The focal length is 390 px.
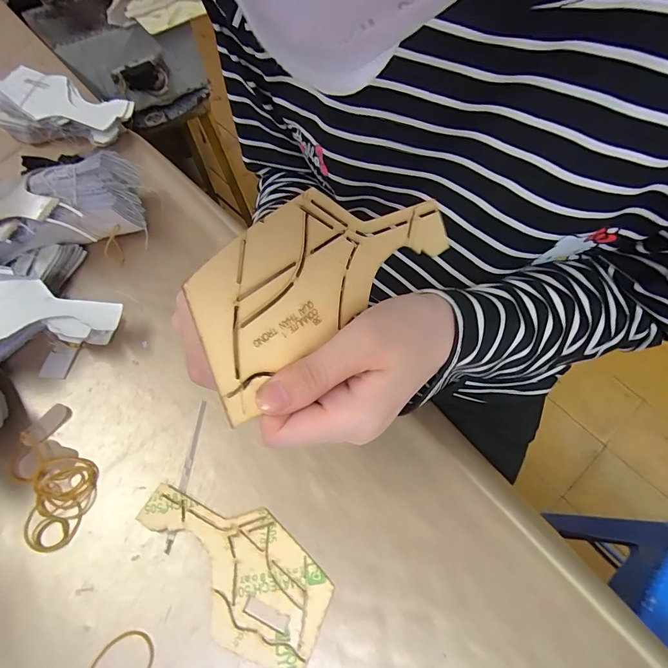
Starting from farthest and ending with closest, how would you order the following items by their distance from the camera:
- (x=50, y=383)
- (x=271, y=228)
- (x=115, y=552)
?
(x=50, y=383) > (x=115, y=552) > (x=271, y=228)

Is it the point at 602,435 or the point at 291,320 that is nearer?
the point at 291,320

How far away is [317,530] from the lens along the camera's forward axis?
1.032 ft

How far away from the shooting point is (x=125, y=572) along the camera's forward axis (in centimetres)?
30.4

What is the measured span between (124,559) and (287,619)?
138 mm

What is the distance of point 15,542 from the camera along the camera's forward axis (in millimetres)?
314

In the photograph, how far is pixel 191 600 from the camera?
29.4 centimetres

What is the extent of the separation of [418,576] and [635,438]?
1041 mm

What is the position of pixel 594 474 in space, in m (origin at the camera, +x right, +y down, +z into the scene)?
(0.665, 0.359, 0.986)

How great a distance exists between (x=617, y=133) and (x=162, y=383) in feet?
1.299

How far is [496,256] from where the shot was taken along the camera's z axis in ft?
0.844

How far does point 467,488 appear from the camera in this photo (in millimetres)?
329

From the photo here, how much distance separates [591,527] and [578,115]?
70.5 centimetres

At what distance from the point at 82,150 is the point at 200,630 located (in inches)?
24.45

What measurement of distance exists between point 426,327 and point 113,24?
1002mm

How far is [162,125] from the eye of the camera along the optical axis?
91.6cm

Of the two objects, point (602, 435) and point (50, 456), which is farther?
point (602, 435)

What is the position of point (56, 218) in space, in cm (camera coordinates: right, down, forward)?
(-28.5, -11.8, 39.6)

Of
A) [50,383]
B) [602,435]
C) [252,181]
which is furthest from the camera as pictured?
[252,181]

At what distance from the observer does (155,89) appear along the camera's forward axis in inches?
33.98

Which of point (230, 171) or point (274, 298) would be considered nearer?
point (274, 298)

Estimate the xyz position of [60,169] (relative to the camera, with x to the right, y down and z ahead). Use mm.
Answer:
(-300, -180, 422)

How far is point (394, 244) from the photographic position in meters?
0.219
